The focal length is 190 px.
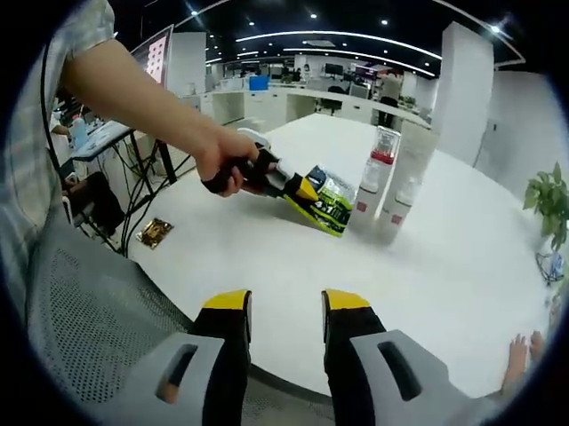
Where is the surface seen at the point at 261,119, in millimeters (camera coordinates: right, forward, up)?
(-380, 2649, 1404)

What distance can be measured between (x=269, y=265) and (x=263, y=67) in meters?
5.81

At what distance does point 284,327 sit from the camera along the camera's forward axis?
0.18 metres

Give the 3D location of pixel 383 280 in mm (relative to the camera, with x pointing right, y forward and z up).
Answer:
(137, 226, -99)

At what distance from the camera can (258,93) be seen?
241.7 cm

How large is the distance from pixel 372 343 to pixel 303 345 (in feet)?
0.49

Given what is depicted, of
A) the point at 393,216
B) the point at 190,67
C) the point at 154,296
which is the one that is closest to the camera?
the point at 154,296

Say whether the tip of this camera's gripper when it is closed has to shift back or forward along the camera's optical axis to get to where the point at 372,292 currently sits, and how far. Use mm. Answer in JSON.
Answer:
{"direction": "forward", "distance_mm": 85}

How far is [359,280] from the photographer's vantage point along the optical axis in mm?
228

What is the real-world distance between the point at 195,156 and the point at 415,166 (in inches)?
12.01

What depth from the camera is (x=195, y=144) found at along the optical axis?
0.20 meters

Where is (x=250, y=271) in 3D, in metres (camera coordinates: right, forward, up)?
(-0.048, 0.239, -0.082)

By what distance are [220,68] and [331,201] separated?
19.299 feet

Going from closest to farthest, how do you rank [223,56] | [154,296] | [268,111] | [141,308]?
1. [141,308]
2. [154,296]
3. [268,111]
4. [223,56]

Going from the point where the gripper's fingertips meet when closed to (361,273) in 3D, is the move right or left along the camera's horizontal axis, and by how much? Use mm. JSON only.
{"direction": "right", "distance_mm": 93}

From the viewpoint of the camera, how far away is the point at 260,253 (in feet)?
0.86

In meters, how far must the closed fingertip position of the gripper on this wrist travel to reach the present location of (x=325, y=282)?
0.12

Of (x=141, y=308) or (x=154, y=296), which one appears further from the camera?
(x=154, y=296)

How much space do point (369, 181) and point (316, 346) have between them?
22.3 cm

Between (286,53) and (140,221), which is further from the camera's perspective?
(286,53)

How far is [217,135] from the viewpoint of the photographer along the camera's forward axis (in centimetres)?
21.9

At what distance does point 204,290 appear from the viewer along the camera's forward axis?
8.30 inches

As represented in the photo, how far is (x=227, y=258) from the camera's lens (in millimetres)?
253

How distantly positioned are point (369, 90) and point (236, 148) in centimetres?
450.4

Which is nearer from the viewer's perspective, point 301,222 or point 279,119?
point 301,222

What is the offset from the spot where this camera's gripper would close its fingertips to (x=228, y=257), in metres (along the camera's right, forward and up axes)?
(-0.095, 0.126, -0.013)

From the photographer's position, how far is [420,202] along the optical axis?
37.0cm
